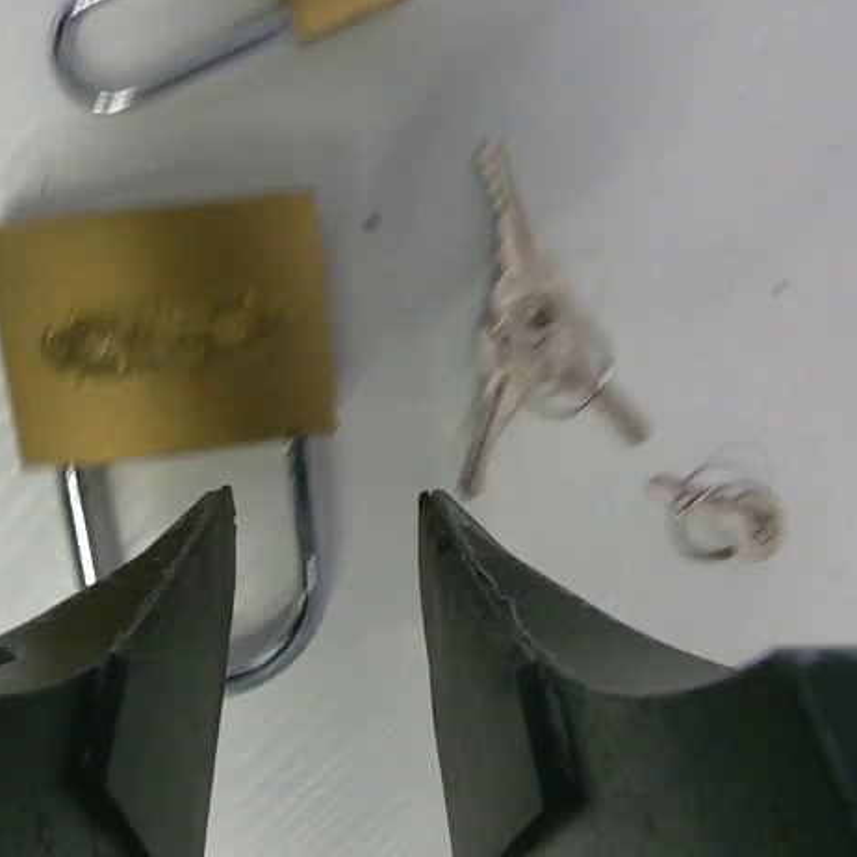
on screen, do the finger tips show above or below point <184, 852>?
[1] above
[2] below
[1] above

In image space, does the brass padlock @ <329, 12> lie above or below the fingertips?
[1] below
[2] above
[2] above

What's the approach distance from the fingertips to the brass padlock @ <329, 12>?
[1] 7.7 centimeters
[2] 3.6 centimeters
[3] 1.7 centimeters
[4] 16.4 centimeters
[1] 7.7 centimeters

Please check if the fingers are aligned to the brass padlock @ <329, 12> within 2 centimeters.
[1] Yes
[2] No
[2] No

